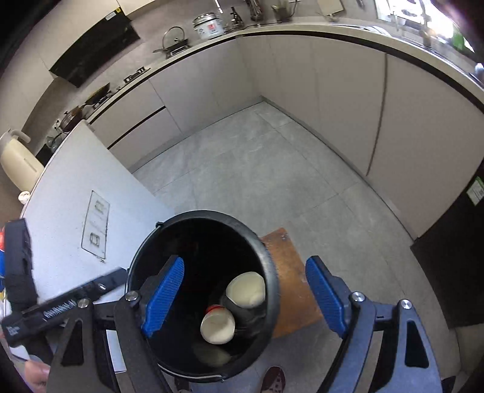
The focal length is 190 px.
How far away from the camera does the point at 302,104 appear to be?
1066 millimetres

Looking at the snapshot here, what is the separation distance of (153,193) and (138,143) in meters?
0.604

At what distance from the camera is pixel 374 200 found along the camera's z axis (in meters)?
0.858

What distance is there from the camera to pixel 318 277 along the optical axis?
0.290 ft

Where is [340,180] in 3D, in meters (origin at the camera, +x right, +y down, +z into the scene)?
(0.584, -0.161, 0.990)

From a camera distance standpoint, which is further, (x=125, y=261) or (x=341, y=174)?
(x=341, y=174)

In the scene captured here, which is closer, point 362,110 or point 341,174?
point 362,110

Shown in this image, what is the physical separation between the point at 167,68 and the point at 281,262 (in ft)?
5.429

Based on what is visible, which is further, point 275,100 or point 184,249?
point 275,100

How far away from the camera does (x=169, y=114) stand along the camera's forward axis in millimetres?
1489

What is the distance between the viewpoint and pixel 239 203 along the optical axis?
112.7 cm

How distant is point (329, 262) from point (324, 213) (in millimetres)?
269

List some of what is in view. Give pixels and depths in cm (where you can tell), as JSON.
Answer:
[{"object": "pale cup", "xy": [246, 288]}, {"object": "grey floor", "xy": [257, 169], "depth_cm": 122.9}, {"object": "red cup", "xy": [218, 325], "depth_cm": 29.2}, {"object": "brown board", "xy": [290, 272], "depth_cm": 40.7}]

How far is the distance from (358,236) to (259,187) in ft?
2.139

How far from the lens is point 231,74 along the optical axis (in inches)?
54.92

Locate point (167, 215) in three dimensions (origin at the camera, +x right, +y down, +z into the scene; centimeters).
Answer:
(-36.7, 3.9, 85.1)

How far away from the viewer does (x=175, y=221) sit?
0.274 meters

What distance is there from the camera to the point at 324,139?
1105 mm
